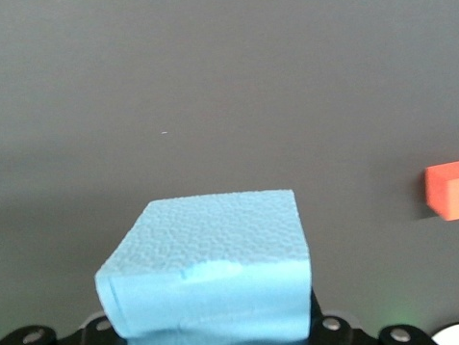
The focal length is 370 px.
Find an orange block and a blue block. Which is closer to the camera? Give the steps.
Orange block: at (456, 189), depth: about 51.2 cm
Blue block: at (213, 263), depth: about 10.6 cm
Compare the depths: 10.6 < 51.2
Closer to the camera: blue block
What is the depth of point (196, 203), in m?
0.157
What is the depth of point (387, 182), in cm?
57.0
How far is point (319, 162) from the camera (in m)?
0.560
